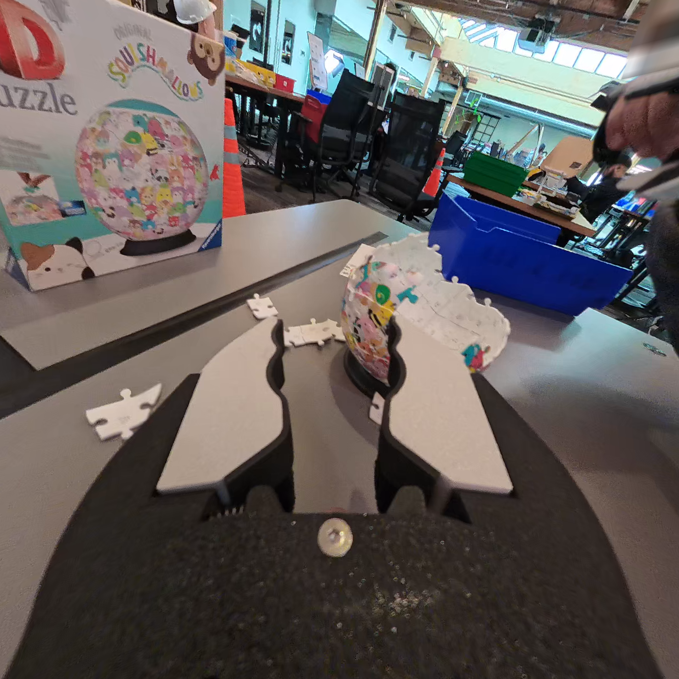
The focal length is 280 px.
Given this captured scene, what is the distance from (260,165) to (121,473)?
3.98 m

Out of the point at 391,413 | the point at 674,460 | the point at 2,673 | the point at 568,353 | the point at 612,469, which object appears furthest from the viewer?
the point at 568,353

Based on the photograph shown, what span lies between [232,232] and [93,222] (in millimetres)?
187

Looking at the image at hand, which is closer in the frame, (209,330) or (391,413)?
(391,413)

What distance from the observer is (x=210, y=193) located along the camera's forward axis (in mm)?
320

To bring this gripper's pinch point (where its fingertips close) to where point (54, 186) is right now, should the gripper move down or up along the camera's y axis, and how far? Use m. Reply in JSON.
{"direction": "up", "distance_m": 0.103}

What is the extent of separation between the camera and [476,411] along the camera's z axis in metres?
0.08

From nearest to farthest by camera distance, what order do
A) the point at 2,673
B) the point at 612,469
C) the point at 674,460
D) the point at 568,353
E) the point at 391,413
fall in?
the point at 391,413
the point at 2,673
the point at 612,469
the point at 674,460
the point at 568,353

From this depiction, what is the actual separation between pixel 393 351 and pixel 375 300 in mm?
90

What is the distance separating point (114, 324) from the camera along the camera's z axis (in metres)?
0.23

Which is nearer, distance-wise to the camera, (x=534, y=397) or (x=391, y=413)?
(x=391, y=413)

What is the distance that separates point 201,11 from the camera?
5.923 ft

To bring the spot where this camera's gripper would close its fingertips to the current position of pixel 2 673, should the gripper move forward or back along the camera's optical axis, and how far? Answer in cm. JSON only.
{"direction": "back", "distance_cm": 4.2}

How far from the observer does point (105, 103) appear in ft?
0.69

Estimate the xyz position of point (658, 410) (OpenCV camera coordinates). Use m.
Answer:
(0.393, 0.087, 0.351)

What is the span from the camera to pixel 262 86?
83.10 inches

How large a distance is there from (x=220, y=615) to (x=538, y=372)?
1.308 ft

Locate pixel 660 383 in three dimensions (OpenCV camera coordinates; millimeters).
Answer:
(459, 64, 408)

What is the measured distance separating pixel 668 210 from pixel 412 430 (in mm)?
386

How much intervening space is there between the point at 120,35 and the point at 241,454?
301 millimetres

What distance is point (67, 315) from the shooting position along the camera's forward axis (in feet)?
0.73

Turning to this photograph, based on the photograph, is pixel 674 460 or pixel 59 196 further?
pixel 674 460

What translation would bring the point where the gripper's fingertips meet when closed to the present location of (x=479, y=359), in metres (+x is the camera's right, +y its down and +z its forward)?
(0.094, 0.023, 0.045)

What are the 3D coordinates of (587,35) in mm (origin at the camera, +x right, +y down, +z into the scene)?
(4143, -5084, 4765)

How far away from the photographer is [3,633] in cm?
10.6

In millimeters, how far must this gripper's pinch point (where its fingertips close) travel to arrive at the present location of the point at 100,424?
157

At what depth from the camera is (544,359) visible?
37.3 cm
